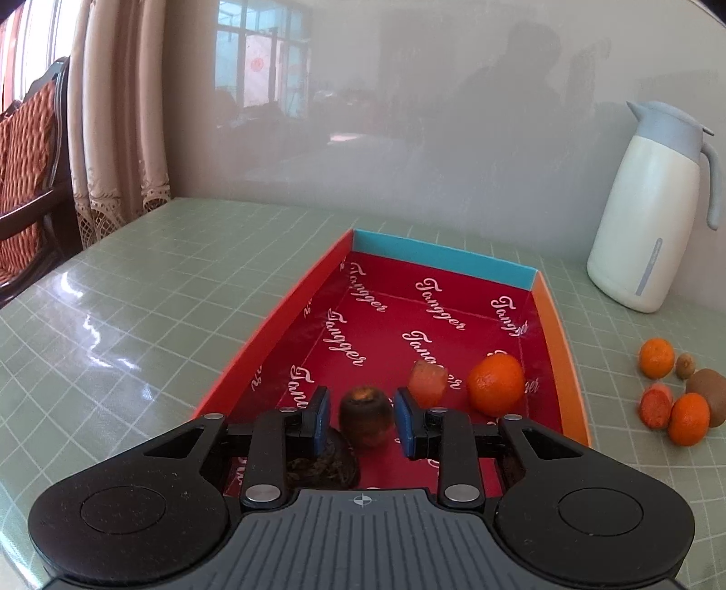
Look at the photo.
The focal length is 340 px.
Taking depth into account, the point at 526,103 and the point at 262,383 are 447mm apart.
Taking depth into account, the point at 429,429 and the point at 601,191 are 463mm apart.
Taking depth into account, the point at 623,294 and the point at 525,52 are 333mm apart.
